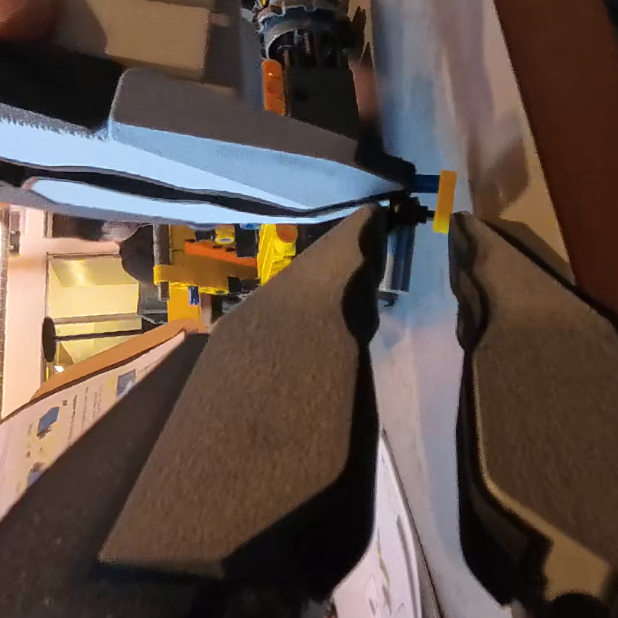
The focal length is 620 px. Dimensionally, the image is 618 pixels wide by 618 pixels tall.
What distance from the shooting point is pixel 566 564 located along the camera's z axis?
0.063m

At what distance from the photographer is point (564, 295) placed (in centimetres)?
9.7

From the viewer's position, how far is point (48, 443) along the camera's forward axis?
753 millimetres

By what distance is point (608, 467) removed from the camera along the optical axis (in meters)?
0.070

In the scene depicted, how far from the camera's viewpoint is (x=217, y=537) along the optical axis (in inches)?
2.79

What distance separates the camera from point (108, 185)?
16.8 centimetres
